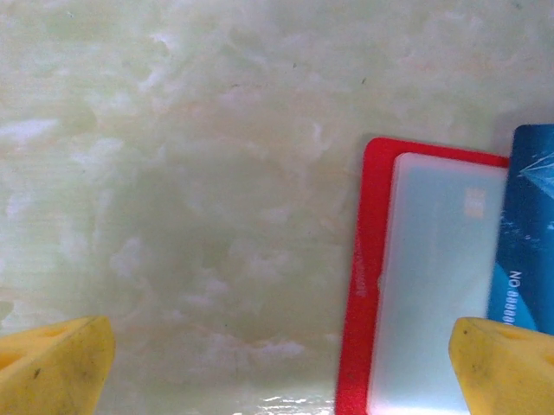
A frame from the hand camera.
Along the line the hand is pointing, how far ahead of the fingertips does the blue card located at (528, 234) lie? I need it in meters.
0.034 m
Horizontal and vertical move so the jaws point at the blue card located at (528, 234)? I need it in meters.
right: 0.089 m / up: 0.005 m
